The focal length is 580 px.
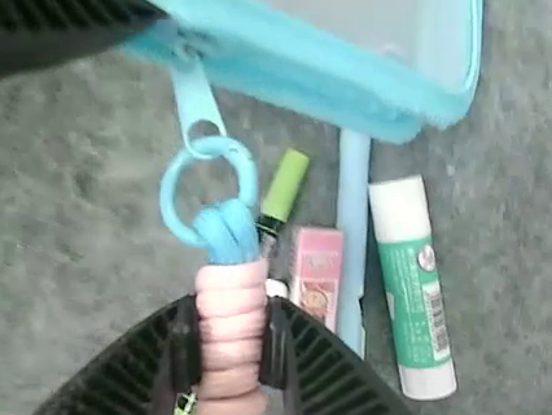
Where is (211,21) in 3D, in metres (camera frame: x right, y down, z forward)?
(-0.015, -0.044, 0.139)

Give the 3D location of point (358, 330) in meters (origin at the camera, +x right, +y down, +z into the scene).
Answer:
(0.030, 0.045, 0.212)

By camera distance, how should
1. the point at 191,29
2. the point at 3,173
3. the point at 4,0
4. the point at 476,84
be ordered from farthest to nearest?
the point at 476,84 > the point at 3,173 > the point at 191,29 > the point at 4,0

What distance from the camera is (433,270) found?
21.1cm

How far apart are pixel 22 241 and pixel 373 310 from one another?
130 millimetres

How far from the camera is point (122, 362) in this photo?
10.9cm

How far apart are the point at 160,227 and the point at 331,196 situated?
64 millimetres

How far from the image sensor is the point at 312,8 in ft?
0.714

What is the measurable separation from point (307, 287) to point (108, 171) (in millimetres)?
81

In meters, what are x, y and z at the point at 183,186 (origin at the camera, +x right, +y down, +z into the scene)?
(-0.033, -0.008, 0.210)

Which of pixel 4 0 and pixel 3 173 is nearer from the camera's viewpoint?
pixel 4 0

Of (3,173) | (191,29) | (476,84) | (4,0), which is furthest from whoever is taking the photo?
(476,84)

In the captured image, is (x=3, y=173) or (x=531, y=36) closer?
(x=3, y=173)

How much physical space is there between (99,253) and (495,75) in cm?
16.4

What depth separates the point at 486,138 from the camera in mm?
229

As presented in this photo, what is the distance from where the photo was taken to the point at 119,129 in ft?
0.678

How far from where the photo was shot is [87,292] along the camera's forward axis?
0.206m

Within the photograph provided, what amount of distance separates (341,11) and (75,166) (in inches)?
4.40

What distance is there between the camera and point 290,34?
152 mm

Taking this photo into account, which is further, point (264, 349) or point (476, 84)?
point (476, 84)

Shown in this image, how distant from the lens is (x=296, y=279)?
203 millimetres

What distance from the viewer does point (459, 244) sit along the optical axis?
0.228 m

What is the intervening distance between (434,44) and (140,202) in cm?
12.5
